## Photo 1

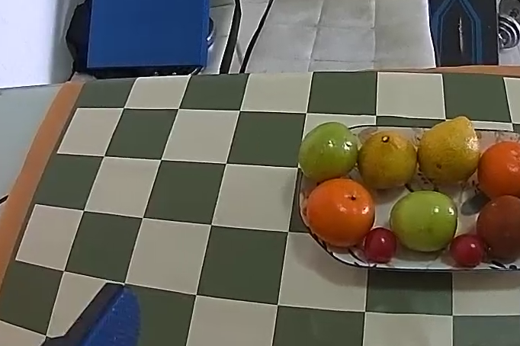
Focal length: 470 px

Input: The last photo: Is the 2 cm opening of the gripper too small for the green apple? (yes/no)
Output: yes
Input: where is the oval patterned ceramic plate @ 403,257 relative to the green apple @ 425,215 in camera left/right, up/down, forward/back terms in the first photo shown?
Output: left by 1.4 cm, then down by 4.0 cm, then forward by 1.9 cm
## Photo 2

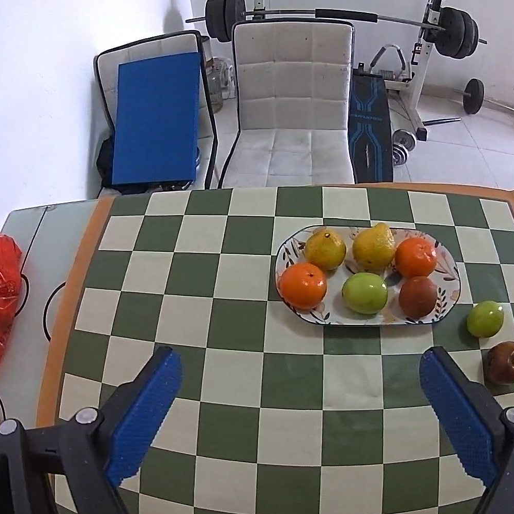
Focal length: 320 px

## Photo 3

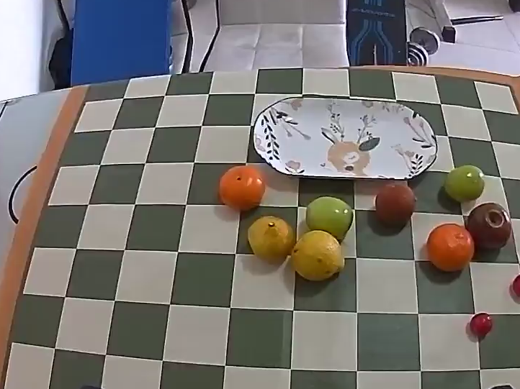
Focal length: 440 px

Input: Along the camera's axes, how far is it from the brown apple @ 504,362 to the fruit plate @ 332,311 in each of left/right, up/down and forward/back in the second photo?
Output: left by 22.9 cm, then up by 6.7 cm, then forward by 8.2 cm
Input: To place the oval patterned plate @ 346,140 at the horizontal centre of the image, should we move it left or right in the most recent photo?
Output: left
